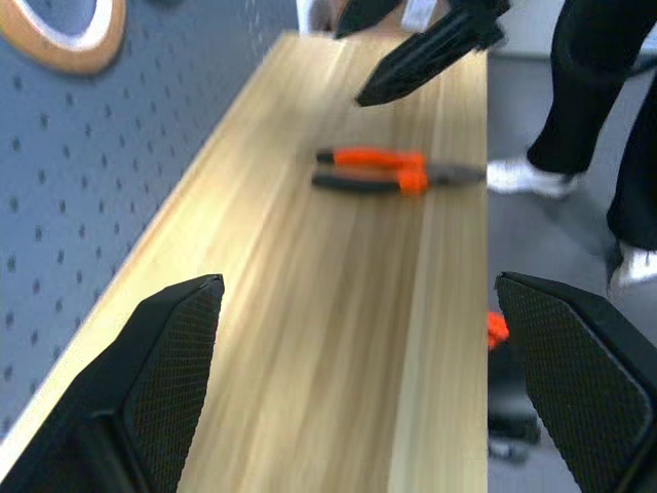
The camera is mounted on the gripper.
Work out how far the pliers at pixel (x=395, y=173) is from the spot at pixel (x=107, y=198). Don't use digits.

ten inches

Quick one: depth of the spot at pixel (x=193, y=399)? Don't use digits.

three inches

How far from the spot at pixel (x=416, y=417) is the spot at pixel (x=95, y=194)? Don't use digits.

eleven inches

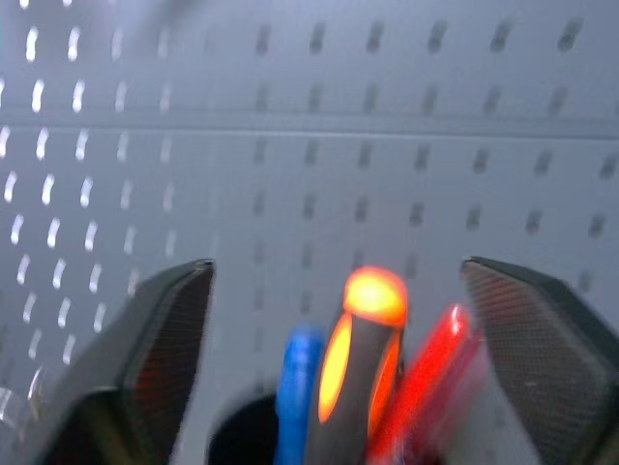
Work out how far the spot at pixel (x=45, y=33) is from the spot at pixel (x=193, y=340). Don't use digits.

ten inches

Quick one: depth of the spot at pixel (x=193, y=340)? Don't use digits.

three inches

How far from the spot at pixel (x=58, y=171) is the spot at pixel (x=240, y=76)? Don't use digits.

six inches

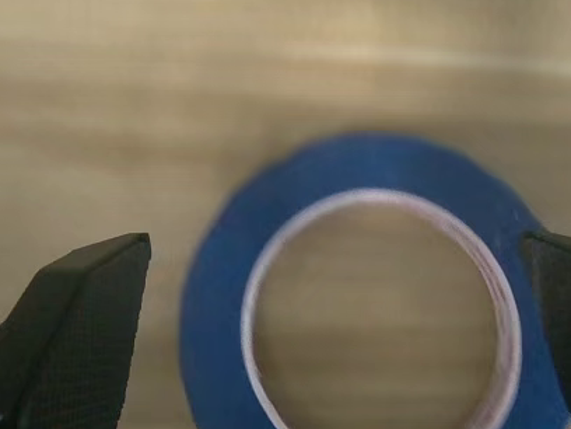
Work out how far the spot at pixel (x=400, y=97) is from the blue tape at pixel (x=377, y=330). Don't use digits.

three inches

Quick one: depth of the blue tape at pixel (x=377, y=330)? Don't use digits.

six inches

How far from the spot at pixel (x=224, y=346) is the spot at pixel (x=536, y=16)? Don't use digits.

five inches

